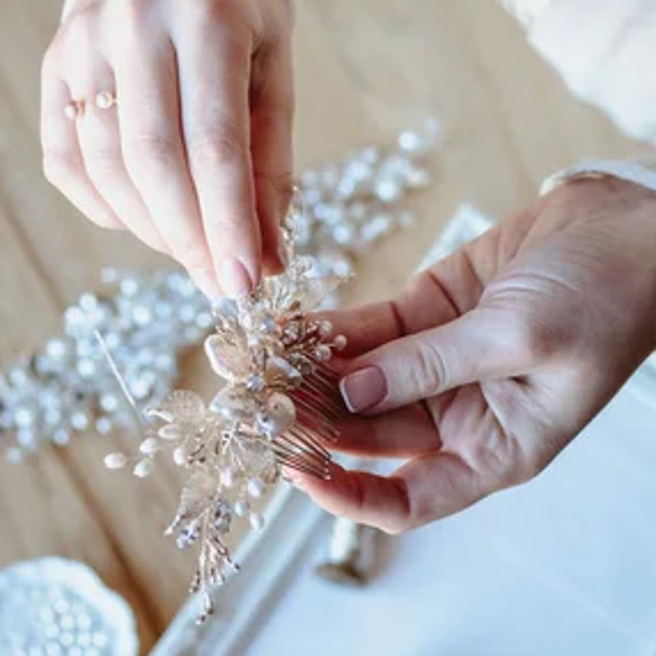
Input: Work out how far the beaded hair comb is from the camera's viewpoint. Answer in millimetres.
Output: around 488 mm
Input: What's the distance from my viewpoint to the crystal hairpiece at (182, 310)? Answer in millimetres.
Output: around 643 mm
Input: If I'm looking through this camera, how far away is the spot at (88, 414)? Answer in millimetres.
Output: around 630 mm
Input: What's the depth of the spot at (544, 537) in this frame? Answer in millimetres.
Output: around 607 mm
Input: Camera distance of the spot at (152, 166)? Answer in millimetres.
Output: around 491 mm
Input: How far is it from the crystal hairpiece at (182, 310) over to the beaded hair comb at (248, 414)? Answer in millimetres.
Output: around 161 mm
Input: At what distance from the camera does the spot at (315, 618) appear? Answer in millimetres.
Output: around 599 mm
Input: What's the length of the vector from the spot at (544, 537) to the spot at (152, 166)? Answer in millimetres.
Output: around 214 mm
